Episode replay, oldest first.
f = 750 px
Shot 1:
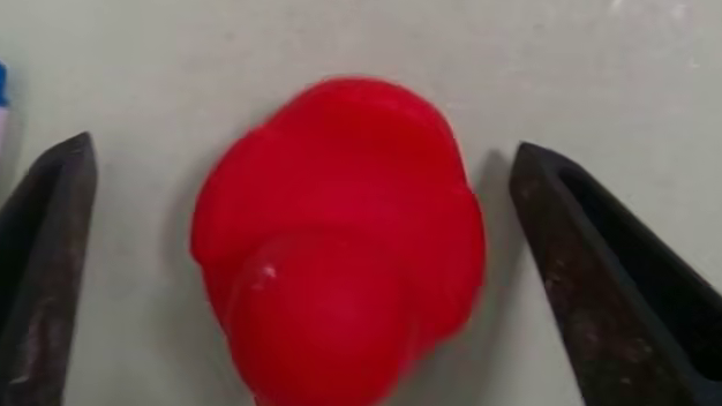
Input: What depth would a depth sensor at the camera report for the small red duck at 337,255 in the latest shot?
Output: 0.101 m
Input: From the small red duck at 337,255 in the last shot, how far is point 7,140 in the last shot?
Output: 0.070 m
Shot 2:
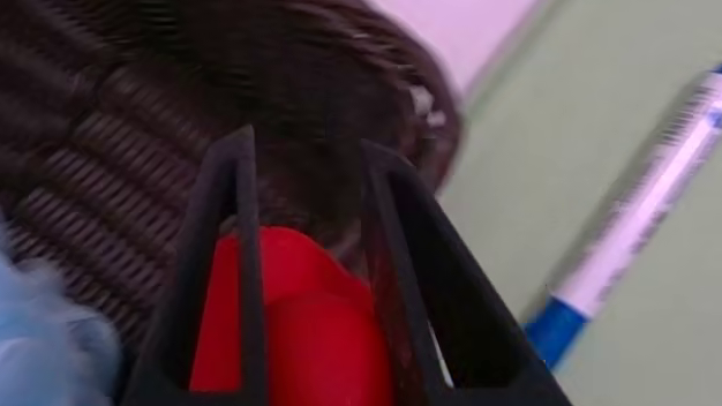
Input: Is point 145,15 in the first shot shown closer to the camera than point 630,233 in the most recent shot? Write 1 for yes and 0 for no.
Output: 1
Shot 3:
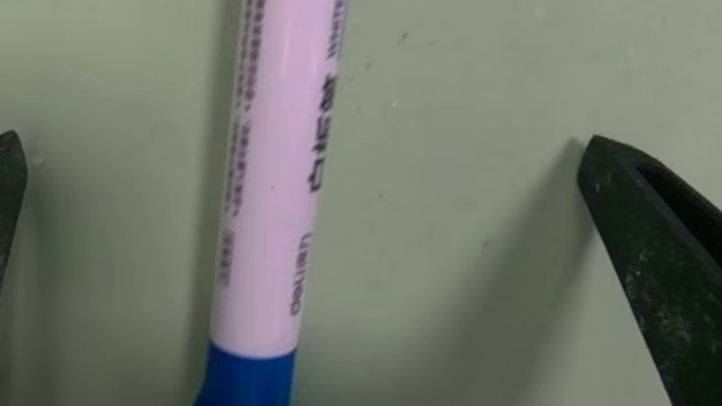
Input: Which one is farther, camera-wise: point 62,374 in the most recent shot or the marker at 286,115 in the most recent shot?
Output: point 62,374 in the most recent shot
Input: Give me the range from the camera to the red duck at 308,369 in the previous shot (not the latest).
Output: 0.097 m
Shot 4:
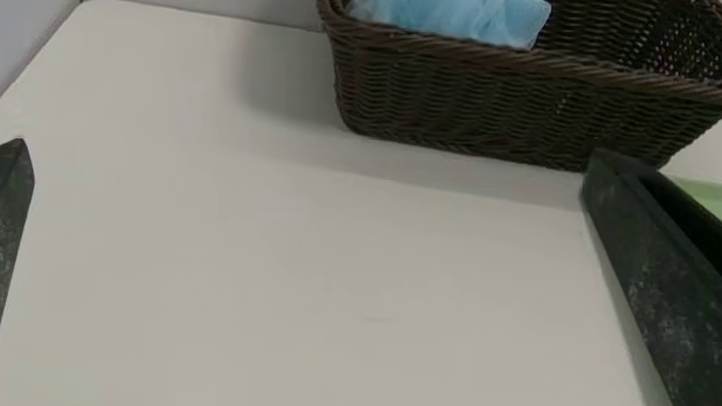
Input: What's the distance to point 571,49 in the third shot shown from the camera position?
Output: 0.127 m
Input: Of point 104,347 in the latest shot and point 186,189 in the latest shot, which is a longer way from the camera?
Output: point 186,189 in the latest shot
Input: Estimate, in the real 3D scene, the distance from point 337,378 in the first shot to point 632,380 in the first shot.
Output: 0.035 m
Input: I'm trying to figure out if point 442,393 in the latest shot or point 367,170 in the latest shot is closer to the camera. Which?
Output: point 442,393 in the latest shot
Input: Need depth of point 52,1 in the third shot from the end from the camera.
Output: 0.288 m
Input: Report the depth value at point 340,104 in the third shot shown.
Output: 0.126 m
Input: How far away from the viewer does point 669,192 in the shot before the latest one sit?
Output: 0.112 m
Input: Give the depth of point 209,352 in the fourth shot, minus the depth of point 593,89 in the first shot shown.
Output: 0.232 m
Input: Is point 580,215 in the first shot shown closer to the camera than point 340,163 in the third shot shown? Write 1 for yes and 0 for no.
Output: 1
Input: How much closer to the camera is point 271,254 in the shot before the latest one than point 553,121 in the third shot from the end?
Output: 0.189 m
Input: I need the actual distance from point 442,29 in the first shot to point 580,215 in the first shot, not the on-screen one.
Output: 0.043 m
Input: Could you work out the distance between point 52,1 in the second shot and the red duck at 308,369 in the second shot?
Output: 0.248 m
